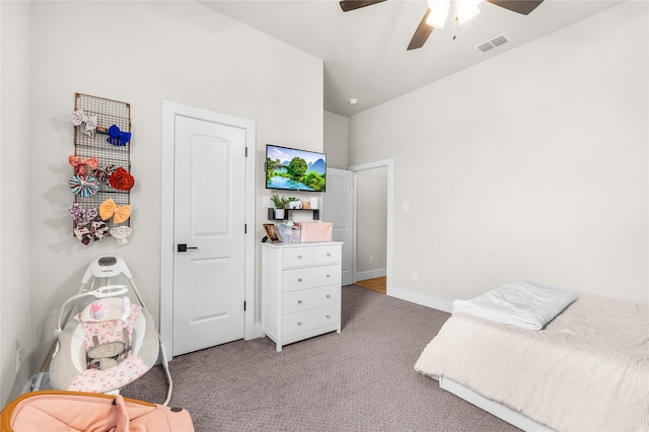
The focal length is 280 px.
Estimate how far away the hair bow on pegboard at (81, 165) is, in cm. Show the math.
Endpoints: (68, 162), (98, 164)
Real span ≈ 20.4 cm
Apparent span = √((98 − 68)² + (164 − 162)²) = 30 px
Depth = focal length × real span ÷ apparent span = 280 × 20.4 ÷ 30 = 190.4 cm
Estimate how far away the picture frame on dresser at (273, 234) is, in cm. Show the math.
Endpoints: (268, 223), (276, 242)
Real span ≈ 20.4 cm
Apparent span = √((276 − 268)² + (242 − 223)²) = 21 px
Depth = focal length × real span ÷ apparent span = 280 × 20.4 ÷ 21 = 272.0 cm
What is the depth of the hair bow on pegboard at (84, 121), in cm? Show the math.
Endpoints: (71, 116), (97, 127)
Real span ≈ 19.0 cm
Apparent span = √((97 − 71)² + (127 − 116)²) = 28 px
Depth = focal length × real span ÷ apparent span = 280 × 19.0 ÷ 28 = 190.0 cm
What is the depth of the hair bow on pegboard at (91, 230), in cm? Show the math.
Endpoints: (75, 237), (108, 227)
Real span ≈ 24.1 cm
Apparent span = √((108 − 75)² + (237 − 227)²) = 34 px
Depth = focal length × real span ÷ apparent span = 280 × 24.1 ÷ 34 = 198.5 cm
